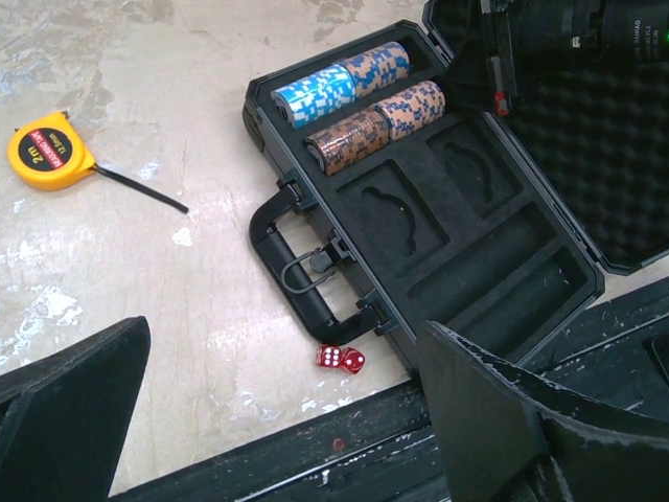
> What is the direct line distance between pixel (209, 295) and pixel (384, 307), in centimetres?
14.7
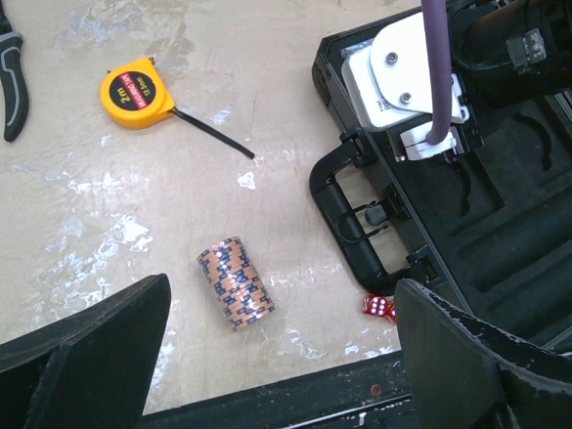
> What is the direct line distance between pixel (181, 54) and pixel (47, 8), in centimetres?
13.5
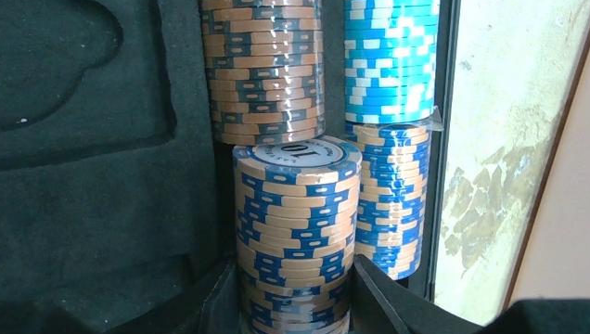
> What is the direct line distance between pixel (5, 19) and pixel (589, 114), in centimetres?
34.4
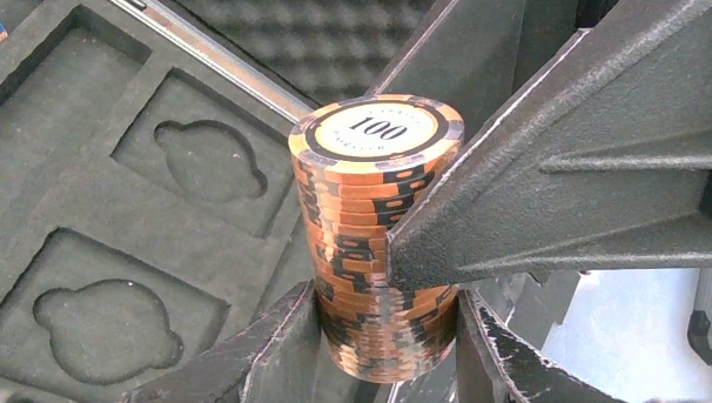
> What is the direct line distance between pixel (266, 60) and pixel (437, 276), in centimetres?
26.4
